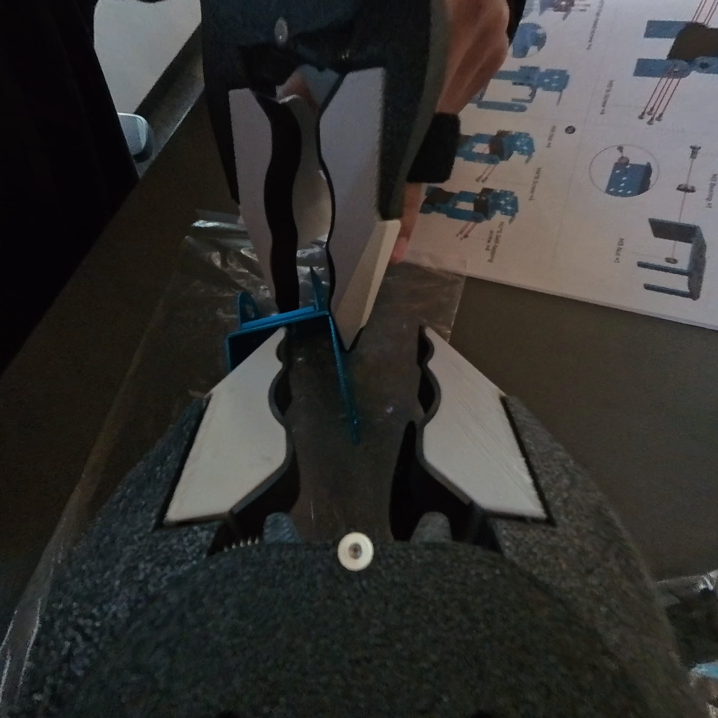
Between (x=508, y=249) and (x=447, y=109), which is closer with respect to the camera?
(x=447, y=109)

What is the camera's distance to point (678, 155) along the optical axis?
16.2 centimetres

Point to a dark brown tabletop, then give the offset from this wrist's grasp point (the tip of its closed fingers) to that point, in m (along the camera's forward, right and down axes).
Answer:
[582, 388], offset (-0.006, 0.109, 0.030)

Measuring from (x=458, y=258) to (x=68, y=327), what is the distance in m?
0.25

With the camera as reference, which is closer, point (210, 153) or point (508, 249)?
point (508, 249)

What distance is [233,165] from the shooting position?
13.2 cm

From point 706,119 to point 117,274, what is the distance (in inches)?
14.11

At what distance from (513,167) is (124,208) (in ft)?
0.85

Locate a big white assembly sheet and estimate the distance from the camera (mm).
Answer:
(582, 194), 166 mm

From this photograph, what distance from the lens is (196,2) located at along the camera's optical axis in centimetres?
127.8

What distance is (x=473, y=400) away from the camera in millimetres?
90

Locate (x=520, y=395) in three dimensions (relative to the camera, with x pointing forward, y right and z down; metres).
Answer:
(0.150, 0.080, 0.018)

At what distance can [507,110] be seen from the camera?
0.599 ft

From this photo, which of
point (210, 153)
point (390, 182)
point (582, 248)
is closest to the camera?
point (390, 182)

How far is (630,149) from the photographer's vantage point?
16.6cm

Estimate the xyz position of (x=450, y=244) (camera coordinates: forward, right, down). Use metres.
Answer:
(0.172, 0.052, -0.065)

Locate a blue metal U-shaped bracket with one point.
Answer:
(269, 325)

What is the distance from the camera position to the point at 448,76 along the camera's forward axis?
120mm

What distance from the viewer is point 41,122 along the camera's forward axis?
0.19m

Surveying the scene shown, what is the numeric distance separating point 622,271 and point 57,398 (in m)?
0.33
